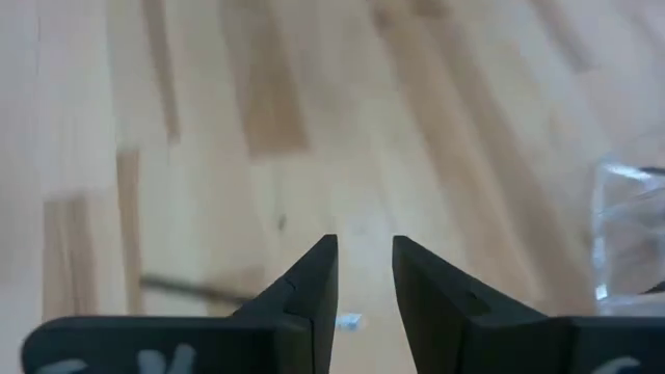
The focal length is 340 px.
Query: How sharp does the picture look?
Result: Quite blurry, especially the background.
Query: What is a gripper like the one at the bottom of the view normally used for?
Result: It is used for grasping and picking up objects.
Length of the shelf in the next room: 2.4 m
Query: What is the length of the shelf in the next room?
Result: The shelf in the next room is 2.4 m long.
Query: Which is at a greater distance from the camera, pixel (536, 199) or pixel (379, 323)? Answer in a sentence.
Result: Between pixel (536, 199) and pixel (379, 323), the greater distance from the camera belongs to pixel (536, 199).
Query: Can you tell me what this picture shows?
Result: Two black gripper fingers are held over a light wooden surface, with a thin dark stick-like object partly behind them and a clear, see-through object at the right edge.
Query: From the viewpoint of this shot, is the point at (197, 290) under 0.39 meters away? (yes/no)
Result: yes
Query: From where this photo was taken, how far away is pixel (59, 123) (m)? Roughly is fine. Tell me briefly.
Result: Pixel (59, 123) appears at a camera distance of 0.23 meters.
